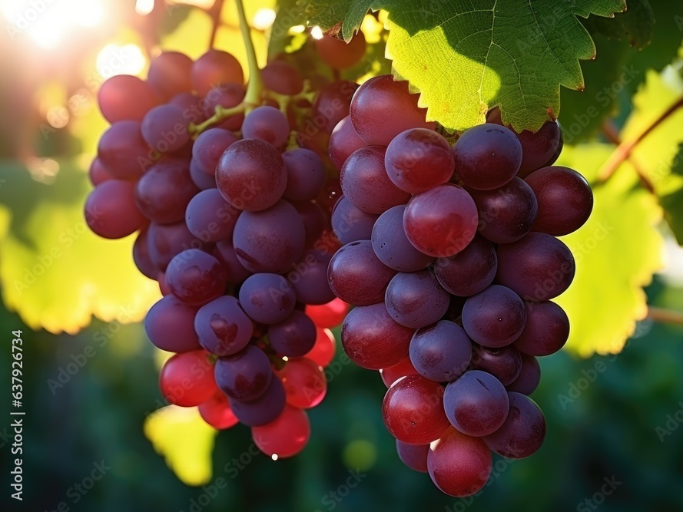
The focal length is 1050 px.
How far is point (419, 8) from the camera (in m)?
0.280
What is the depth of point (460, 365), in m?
0.283
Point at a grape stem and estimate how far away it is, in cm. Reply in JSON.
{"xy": [674, 107], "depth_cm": 42.0}
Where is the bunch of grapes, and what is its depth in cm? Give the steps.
Location: (451, 275)
Endpoints: (402, 81), (475, 490)
Size in the image = sqrt((475 - 402)^2 + (490 - 81)^2) = 415 px
Actual size: about 11.2 cm
Depth = focal length * actual size / size in the image = 1050 * 11.2 / 415 = 28.3 cm
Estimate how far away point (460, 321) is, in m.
0.290
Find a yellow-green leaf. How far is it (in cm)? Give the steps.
Location: (610, 256)
Endpoints: (604, 352), (611, 146)
Size in the image = sqrt((611 - 604)^2 + (352 - 146)^2) = 206 px
Actual size: about 9.3 cm
Depth = focal length * actual size / size in the image = 1050 * 9.3 / 206 = 47.4 cm
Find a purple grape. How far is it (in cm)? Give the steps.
Location: (385, 110)
Endpoints: (349, 107), (434, 123)
Size in the image = sqrt((434 - 349)^2 + (123 - 107)^2) = 86 px
Actual size: about 2.3 cm
Depth = focal length * actual size / size in the image = 1050 * 2.3 / 86 = 28.1 cm
